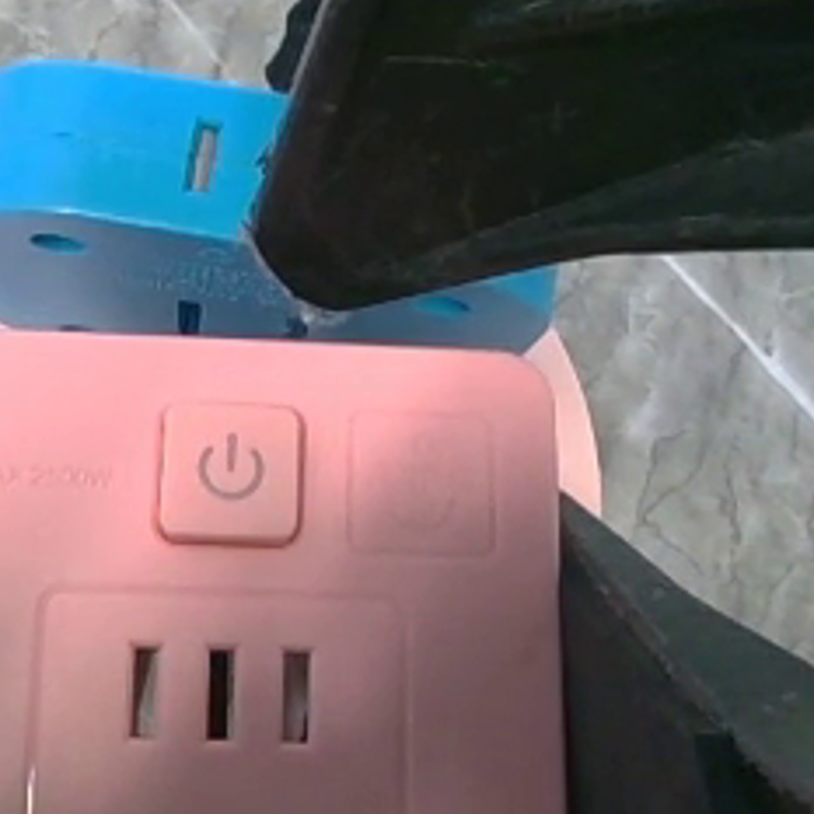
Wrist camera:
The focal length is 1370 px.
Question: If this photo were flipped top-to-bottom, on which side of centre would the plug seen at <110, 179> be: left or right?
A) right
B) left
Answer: B

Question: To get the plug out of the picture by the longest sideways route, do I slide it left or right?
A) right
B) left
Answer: A

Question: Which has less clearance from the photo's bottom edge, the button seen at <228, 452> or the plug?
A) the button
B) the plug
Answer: A

